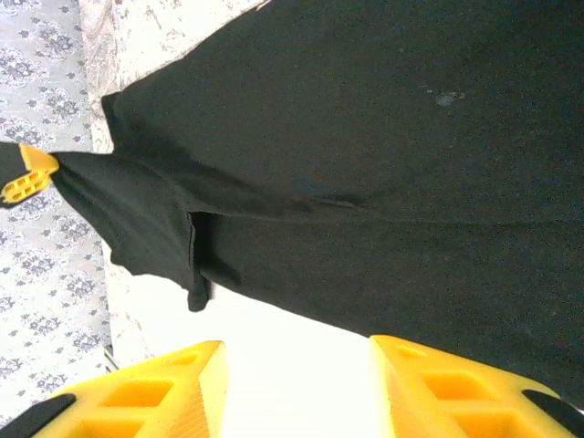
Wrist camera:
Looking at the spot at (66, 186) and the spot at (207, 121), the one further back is the spot at (66, 186).
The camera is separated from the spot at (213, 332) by 37.7 cm.
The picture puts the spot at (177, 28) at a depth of 36.4 cm.
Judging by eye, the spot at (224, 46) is 30.7 cm from the camera.
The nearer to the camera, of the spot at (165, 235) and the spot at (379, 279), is the spot at (379, 279).
